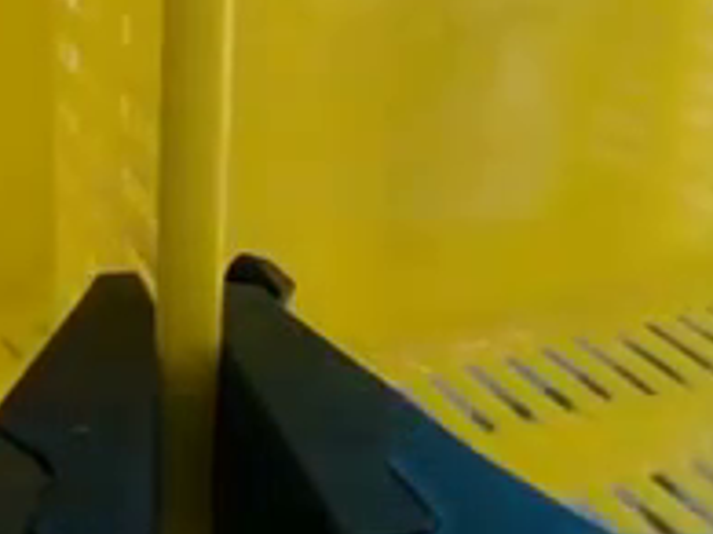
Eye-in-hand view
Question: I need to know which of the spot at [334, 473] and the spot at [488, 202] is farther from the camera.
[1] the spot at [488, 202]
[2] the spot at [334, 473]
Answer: [1]

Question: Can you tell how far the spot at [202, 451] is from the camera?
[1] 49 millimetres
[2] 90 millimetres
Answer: [2]

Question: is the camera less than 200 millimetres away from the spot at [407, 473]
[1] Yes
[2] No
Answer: [1]

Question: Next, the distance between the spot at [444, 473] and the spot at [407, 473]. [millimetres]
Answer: 2 millimetres

